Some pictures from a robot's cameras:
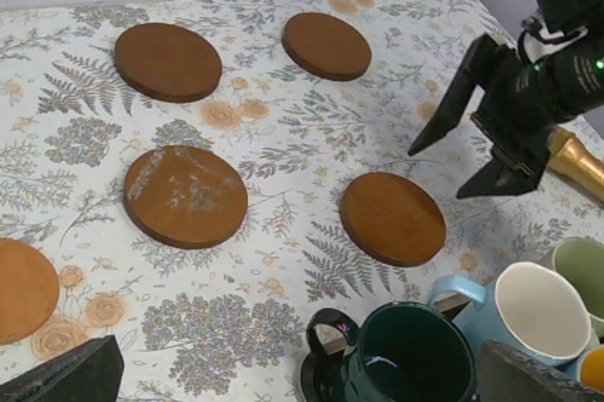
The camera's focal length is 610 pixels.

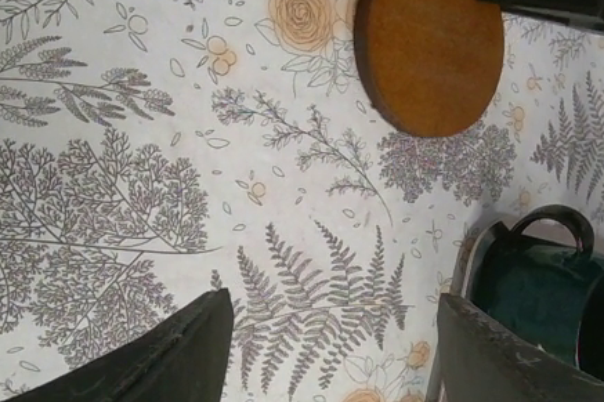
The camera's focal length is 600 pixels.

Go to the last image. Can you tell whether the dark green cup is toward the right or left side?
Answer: right
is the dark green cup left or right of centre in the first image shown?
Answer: right
